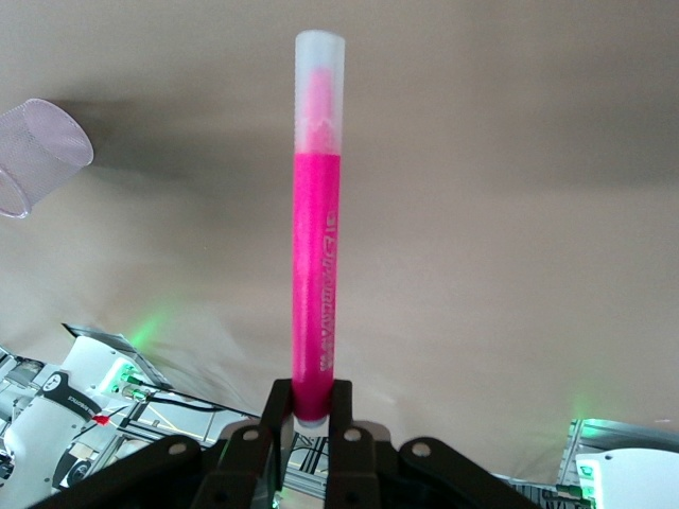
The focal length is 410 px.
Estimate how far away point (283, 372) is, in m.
0.71
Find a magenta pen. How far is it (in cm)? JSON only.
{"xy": [319, 50], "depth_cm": 11.8}
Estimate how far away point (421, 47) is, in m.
0.27
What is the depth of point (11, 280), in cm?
84.1
